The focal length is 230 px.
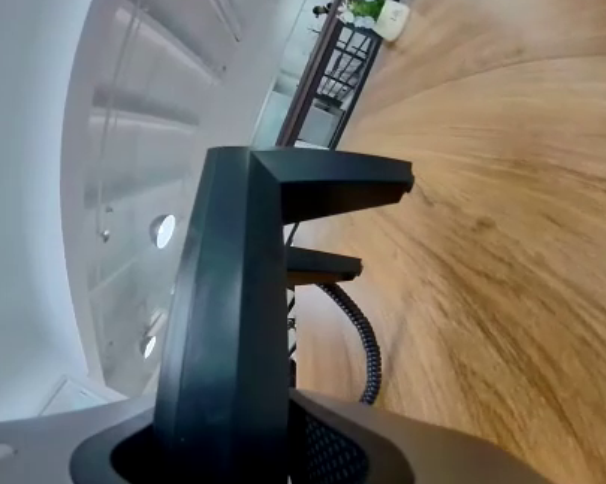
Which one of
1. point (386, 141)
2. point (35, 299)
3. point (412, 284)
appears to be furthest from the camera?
point (35, 299)

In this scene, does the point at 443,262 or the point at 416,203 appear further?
the point at 416,203

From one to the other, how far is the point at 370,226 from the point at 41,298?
2.374 metres

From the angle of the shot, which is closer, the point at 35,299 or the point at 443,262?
the point at 443,262

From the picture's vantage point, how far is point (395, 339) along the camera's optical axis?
0.691ft

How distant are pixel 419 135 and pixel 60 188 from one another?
1816 mm

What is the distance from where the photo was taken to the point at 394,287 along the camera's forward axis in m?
0.251

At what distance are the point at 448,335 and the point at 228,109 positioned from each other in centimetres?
718.1

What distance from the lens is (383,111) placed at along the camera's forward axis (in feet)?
1.701

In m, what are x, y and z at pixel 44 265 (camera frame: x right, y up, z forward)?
(-1.880, -0.088, 0.976)

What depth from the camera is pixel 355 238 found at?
0.400m

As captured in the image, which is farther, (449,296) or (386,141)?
(386,141)

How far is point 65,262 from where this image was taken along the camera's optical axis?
3.740 feet

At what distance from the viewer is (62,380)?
4.187 ft

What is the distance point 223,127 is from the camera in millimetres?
6051

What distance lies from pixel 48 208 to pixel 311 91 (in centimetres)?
170.3

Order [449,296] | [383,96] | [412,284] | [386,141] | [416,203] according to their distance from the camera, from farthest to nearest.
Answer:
[383,96]
[386,141]
[416,203]
[412,284]
[449,296]

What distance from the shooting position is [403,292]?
0.236 m

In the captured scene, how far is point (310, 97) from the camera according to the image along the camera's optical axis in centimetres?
94.4

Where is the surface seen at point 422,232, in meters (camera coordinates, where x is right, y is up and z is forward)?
(0.134, 0.013, 0.253)

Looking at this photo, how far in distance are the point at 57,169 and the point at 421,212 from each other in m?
1.749

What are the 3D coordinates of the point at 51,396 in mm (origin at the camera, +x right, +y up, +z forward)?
(-2794, -1726, 1151)
